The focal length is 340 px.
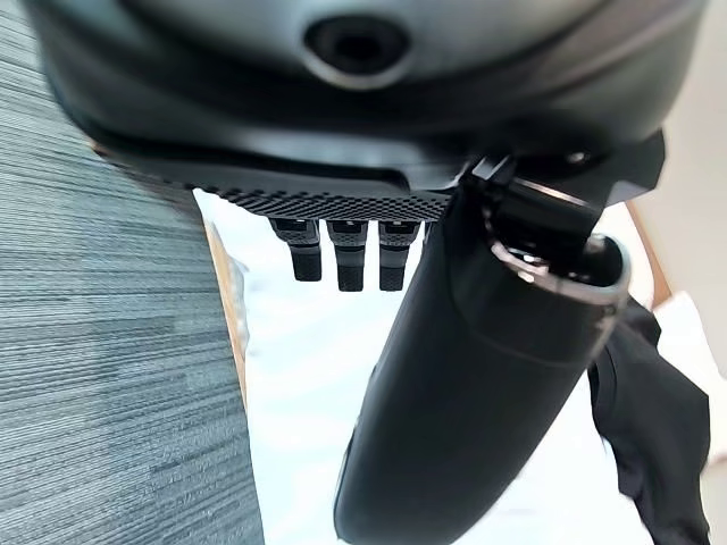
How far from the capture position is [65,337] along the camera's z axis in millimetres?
511

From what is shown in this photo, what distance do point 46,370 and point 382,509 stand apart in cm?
63.0

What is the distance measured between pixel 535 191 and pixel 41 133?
2.705ft

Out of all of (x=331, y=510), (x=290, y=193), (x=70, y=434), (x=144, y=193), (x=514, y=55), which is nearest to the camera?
(x=514, y=55)

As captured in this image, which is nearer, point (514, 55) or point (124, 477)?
point (514, 55)

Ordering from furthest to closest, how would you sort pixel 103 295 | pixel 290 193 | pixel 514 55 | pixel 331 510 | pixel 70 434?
pixel 103 295 → pixel 70 434 → pixel 331 510 → pixel 290 193 → pixel 514 55

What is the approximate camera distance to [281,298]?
289 mm

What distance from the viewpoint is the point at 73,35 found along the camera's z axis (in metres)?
0.039

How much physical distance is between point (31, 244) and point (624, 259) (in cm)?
73.1

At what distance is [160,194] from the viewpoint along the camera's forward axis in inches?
27.20

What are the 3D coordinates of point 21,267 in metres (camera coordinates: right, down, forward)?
(-0.524, -0.027, 0.498)

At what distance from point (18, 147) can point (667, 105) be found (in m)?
0.816

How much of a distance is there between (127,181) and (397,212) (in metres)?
0.767

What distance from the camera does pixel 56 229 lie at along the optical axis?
0.544 m

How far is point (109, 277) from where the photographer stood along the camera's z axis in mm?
578

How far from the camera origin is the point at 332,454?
0.269 m

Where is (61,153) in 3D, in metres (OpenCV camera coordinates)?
(-0.545, -0.226, 0.586)

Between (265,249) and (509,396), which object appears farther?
(265,249)

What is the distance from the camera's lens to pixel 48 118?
587 mm

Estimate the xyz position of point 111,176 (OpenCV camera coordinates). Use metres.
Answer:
(-0.493, -0.201, 0.633)

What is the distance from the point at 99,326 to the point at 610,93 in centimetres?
69.8

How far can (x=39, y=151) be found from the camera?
1.842 feet

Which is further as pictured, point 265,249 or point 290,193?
point 265,249
